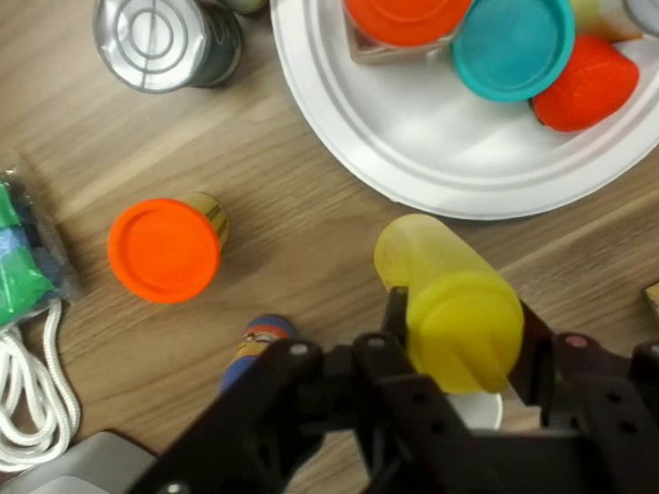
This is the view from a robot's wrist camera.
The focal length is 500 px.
**Distance of the strawberry toy at (588, 86) from the lens? Reply in plain English.**
Looks like 0.216 meters.

**From this vantage point, how far off is the surface at (629, 127)? Reply in plain English.**
The surface at (629, 127) sits about 0.246 meters away.

**Tell me the distance from the viewpoint to the surface at (201, 44). Reply in plain English.**
Somewhere near 0.203 meters.

